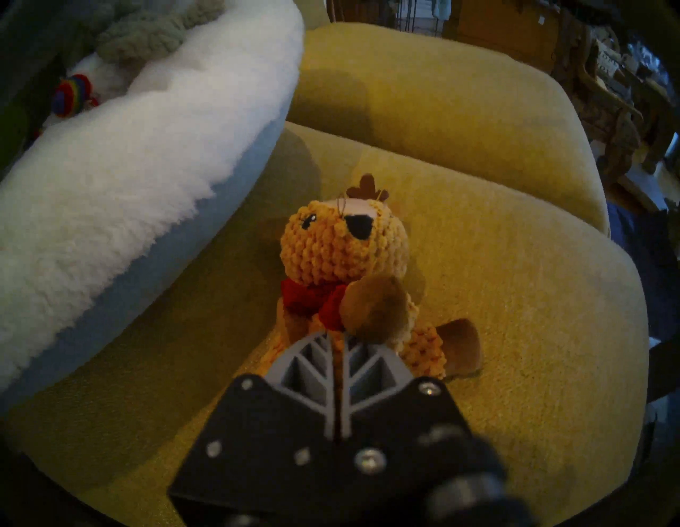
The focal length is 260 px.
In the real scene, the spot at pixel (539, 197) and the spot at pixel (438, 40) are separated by 504 mm, point to point.
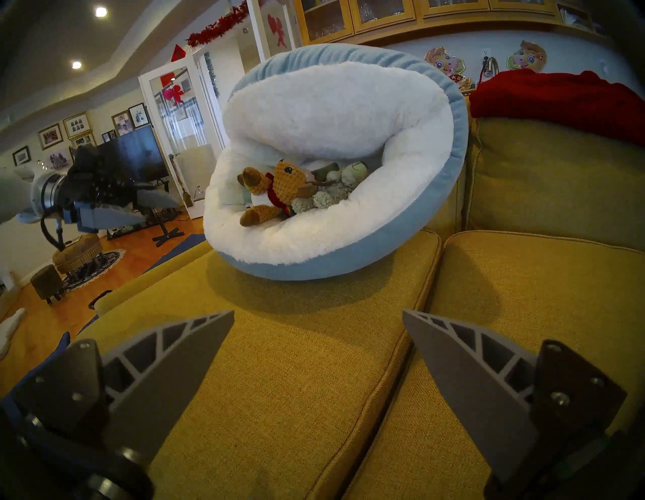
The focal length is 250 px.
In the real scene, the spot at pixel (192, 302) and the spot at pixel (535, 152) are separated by 713 mm, point to point.
